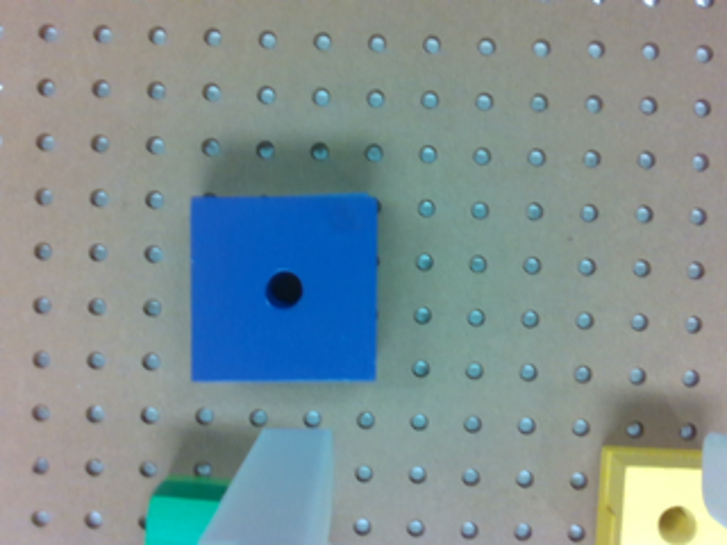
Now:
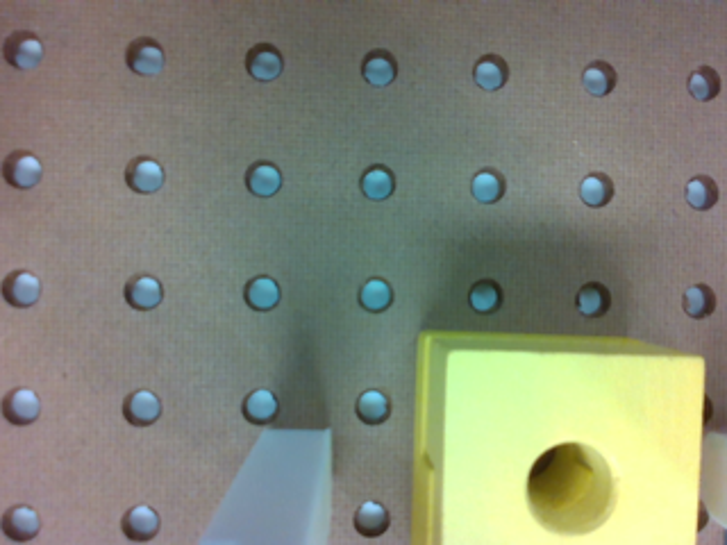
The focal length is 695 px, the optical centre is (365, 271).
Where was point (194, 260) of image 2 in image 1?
[495, 409]
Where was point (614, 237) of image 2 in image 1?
[699, 401]
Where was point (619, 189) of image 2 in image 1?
[702, 378]
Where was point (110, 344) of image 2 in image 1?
[457, 447]
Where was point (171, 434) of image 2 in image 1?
[484, 490]
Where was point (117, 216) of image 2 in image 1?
[461, 389]
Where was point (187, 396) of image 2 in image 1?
[491, 472]
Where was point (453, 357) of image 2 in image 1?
[628, 469]
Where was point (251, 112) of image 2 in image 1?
[522, 341]
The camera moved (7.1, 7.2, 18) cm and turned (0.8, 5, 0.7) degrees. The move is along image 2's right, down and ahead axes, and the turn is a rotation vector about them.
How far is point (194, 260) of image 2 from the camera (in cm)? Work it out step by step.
Match in image 1: (495, 409)
Lens distortion: small
With the camera's turn undone = (495, 409) rotated by (-0.8, -5, -0.7) degrees = (435, 416)
Disparity in x = 435 - 194 = 241 px
Pixels from centre = 435 - 365 = 70 px
Depth = (focal length * move right - pixels from centre * move ahead) / disparity = (695 * 7.1 - 70 * 18) / 241 = (4934.5 - 1260) / 241 = 3674.5 / 241 = 15.2 cm
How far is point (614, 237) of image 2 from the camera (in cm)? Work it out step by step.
Match in image 1: (699, 401)
Lens distortion: small
With the camera's turn undone = (699, 401) rotated by (-0.8, -5, -0.7) degrees = (629, 402)
Disparity in y = 402 - 237 = 165 px
Pixels from centre = 402 - 271 = 131 px
Depth = (focal length * move down - pixels from centre * move ahead) / disparity = (695 * 7.2 - 131 * 18) / 165 = (5004 - 2358) / 165 = 2646 / 165 = 16.0 cm
